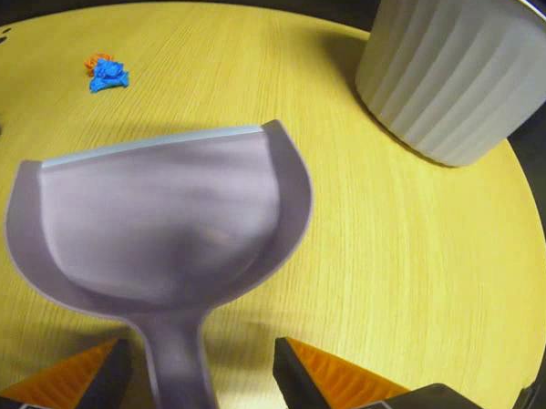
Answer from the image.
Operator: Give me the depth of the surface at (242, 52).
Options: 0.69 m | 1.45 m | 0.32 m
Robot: 0.32 m
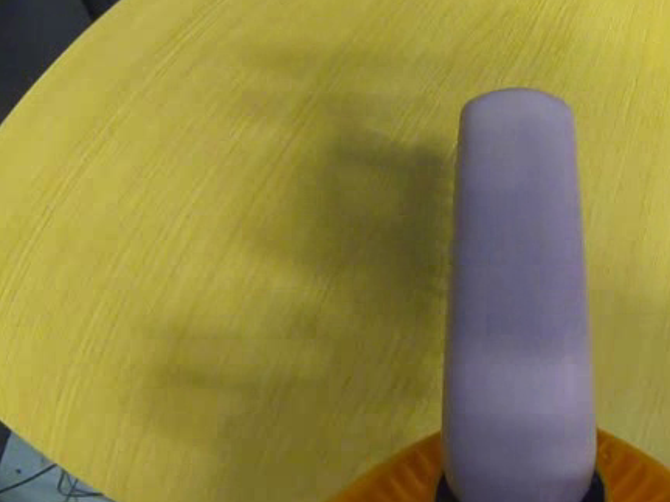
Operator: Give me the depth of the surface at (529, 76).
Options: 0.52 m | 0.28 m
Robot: 0.28 m
